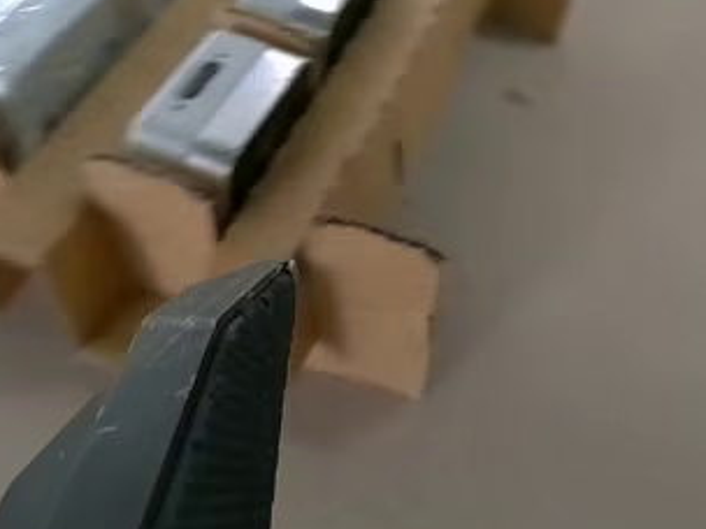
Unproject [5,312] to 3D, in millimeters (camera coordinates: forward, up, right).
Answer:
(223, -11, -81)

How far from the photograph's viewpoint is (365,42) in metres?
0.223

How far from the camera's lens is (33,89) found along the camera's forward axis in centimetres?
19.2

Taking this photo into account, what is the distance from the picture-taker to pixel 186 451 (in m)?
0.068

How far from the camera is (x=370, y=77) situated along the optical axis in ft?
0.704

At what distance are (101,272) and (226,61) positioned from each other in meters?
0.052

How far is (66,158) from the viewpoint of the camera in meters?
0.195

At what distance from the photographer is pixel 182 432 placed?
69 millimetres

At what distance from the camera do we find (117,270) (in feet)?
0.666

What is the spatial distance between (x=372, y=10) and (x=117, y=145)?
77mm

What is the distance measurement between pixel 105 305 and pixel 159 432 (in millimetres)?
140

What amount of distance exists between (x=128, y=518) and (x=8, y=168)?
150 millimetres

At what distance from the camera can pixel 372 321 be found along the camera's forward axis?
190 millimetres

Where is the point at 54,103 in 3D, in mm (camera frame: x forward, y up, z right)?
(197, 34, -62)

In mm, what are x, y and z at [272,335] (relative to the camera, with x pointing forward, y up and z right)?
(96, -7, -8)

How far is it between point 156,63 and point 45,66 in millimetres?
27

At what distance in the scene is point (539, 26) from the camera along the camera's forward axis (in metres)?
0.278

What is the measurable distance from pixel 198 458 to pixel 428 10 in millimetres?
181
